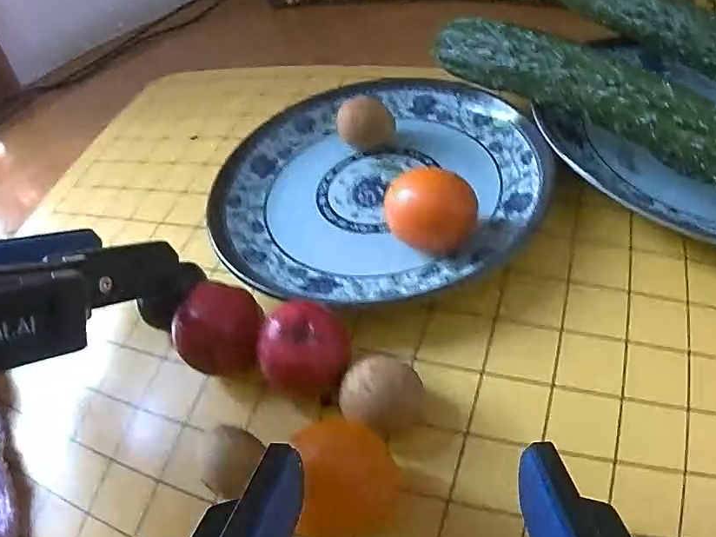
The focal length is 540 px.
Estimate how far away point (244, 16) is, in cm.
39.8
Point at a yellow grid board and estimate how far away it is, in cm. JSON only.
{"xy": [680, 371], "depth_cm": 16.6}
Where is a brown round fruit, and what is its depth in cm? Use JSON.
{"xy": [381, 391], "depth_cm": 15.1}
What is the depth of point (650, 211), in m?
0.185
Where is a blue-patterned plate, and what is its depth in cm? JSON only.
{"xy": [294, 214], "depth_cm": 22.1}
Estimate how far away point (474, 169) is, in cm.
22.8
